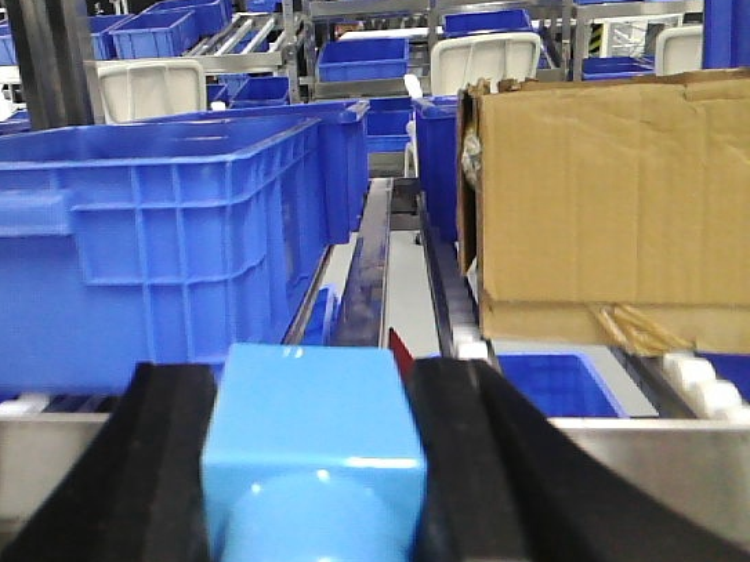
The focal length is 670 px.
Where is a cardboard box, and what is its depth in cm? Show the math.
Pixel: (612, 206)
Opposite edges: (603, 82), (603, 344)
Span in the image = 344 - 82 = 262 px
Real span: about 19.9 cm
Depth = focal length * real span / span in the image = 670 * 19.9 / 262 = 50.9 cm
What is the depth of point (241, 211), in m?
0.448
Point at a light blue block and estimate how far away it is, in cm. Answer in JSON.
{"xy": [315, 441], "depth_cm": 9.1}
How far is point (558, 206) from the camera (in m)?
0.498
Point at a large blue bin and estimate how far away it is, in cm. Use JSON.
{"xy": [75, 249], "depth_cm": 44.3}
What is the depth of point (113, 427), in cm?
9.1
